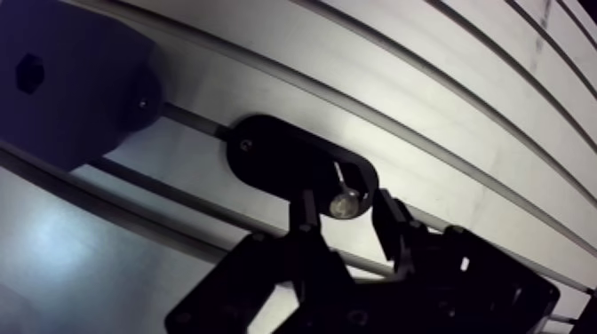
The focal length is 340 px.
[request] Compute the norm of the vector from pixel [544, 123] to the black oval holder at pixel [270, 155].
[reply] 24.9 cm.
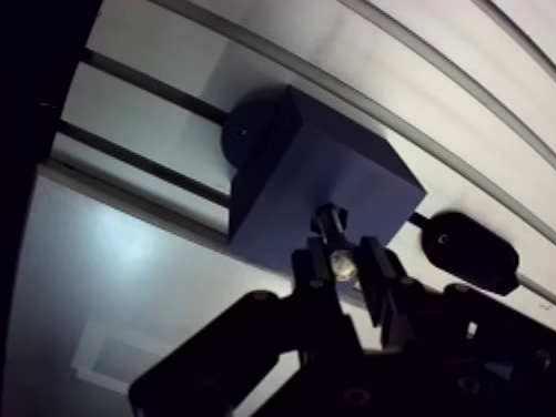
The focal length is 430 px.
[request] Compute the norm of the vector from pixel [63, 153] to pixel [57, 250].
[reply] 7.2 cm.
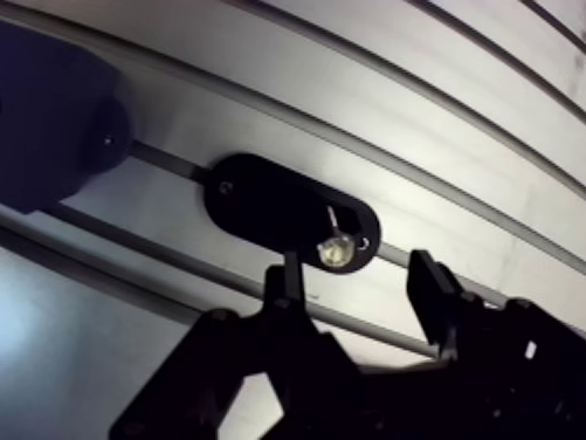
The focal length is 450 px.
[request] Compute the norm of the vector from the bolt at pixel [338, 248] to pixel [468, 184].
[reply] 10.1 cm.
